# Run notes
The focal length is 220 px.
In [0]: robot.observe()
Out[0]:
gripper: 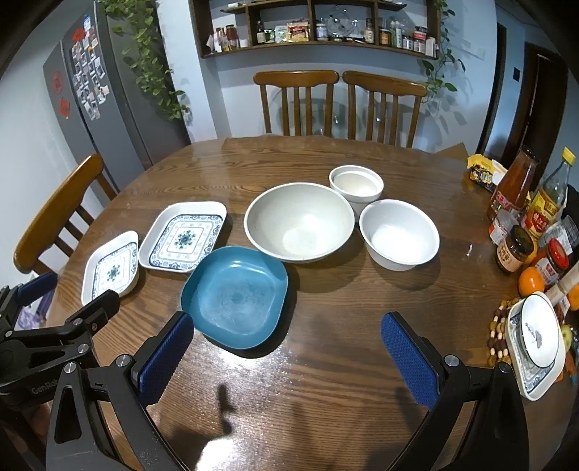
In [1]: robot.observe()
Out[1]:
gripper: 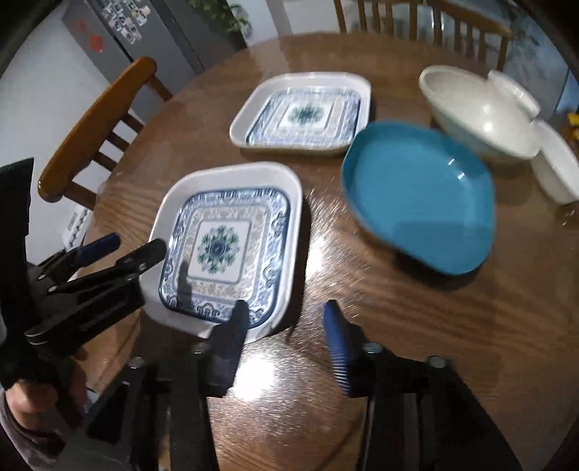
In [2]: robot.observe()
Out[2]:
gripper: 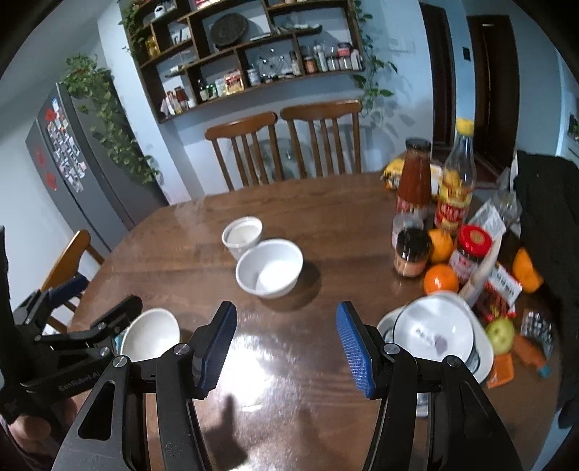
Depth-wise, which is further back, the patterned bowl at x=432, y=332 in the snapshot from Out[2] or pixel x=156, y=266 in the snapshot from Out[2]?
I think pixel x=156, y=266 in the snapshot from Out[2].
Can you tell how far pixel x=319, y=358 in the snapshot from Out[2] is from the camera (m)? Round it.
0.29m from the camera.
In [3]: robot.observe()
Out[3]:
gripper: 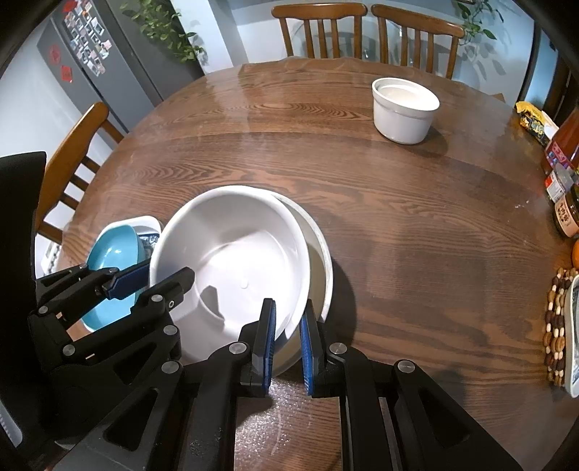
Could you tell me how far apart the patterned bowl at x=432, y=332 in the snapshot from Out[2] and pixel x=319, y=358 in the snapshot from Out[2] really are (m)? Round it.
Around 0.16m.
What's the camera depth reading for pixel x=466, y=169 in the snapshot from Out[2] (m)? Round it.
The depth is 0.25m.
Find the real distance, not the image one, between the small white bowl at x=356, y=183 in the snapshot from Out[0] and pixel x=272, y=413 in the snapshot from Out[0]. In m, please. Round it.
That's roughly 0.35m.
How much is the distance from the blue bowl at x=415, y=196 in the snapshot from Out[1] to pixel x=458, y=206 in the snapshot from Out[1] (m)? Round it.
I get 0.04m.
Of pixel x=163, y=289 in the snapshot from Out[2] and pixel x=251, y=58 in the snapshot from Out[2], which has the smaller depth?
Pixel x=163, y=289 in the snapshot from Out[2] is in front.
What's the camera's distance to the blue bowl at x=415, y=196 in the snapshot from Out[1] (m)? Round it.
About 0.16m.
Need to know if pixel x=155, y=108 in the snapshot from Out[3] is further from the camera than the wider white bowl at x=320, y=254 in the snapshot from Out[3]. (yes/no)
Yes
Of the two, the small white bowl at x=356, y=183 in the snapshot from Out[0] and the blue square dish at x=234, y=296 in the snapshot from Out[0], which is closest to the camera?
Should be the blue square dish.
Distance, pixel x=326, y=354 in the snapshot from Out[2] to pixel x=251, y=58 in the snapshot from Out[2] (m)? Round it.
Just about 1.43m.
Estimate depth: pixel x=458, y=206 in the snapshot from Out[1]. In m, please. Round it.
I'd estimate 0.14m.
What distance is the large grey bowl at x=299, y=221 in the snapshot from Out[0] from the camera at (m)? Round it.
Depth: 0.34m.
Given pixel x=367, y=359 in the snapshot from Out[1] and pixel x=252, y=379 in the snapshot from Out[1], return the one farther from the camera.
Pixel x=252, y=379 in the snapshot from Out[1] is farther.
